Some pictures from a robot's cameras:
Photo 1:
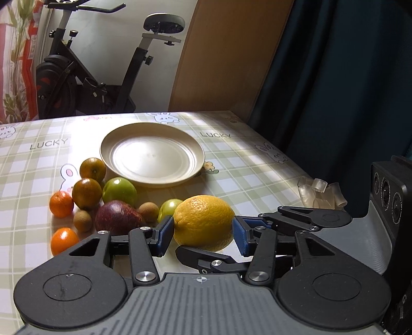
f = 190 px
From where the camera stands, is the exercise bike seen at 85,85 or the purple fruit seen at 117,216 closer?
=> the purple fruit
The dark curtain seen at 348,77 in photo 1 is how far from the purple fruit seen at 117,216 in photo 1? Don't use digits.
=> fifty-seven centimetres
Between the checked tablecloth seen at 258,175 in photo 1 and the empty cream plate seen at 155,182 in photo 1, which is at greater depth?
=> the checked tablecloth
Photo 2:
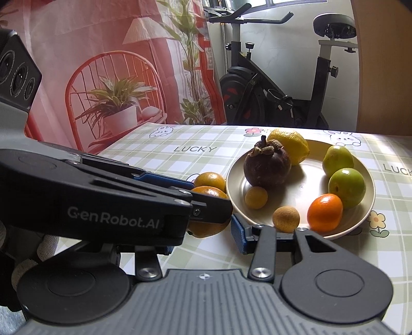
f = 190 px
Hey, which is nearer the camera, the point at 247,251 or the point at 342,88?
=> the point at 247,251
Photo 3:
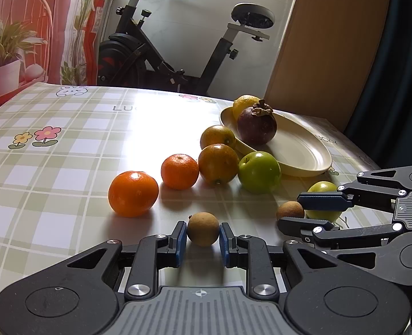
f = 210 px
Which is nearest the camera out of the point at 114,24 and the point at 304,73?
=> the point at 304,73
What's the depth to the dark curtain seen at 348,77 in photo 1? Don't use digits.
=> thirty-four centimetres
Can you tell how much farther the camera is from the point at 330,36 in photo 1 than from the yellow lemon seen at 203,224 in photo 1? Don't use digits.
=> twenty-one centimetres
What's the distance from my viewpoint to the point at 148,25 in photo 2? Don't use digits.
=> sixty-three centimetres
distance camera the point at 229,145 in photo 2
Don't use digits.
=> thirty-seven centimetres
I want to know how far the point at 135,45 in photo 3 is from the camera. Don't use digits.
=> ninety-five centimetres
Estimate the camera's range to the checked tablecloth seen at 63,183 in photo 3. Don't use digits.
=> seventeen centimetres
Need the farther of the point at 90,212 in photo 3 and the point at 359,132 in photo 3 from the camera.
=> the point at 359,132 in photo 3
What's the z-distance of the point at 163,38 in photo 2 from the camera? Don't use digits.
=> seventy centimetres
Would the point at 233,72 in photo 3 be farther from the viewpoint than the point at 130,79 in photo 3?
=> yes
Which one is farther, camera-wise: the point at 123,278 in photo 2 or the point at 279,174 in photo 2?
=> the point at 279,174 in photo 2
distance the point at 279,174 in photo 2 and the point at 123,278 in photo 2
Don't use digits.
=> nineteen centimetres
